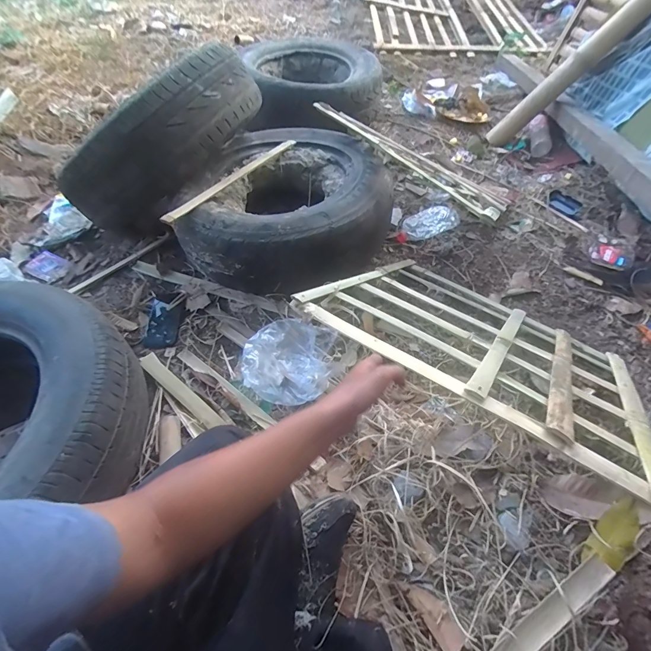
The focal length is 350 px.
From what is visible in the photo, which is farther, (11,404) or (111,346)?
(11,404)

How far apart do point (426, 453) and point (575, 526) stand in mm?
252

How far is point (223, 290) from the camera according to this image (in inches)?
36.22

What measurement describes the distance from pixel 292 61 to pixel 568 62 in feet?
3.651

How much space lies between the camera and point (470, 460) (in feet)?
2.062

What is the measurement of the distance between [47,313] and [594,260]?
1.279m

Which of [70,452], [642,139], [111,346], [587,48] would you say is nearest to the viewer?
[70,452]

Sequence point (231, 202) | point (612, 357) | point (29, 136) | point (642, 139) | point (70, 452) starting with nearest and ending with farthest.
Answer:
1. point (70, 452)
2. point (612, 357)
3. point (231, 202)
4. point (642, 139)
5. point (29, 136)

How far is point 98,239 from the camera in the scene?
44.33 inches

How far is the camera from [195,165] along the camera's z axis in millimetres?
860

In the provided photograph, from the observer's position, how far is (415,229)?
1.020 m

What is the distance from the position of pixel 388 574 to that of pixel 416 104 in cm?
163.7

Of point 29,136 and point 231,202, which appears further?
point 29,136

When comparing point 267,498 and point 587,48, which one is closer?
point 267,498

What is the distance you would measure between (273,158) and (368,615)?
1.043m

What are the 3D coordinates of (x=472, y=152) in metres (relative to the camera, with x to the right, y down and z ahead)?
(0.558, -0.658, 1.350)

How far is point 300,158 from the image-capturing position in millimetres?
1026

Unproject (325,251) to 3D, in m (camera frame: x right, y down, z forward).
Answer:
(0.001, -0.163, 0.782)

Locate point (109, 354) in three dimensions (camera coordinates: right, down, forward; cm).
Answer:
(-36.7, 4.9, 60.2)

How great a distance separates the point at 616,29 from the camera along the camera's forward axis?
1.126 meters

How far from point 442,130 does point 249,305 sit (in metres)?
1.125

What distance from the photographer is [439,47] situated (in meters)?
1.870

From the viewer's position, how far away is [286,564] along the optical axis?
0.477 meters
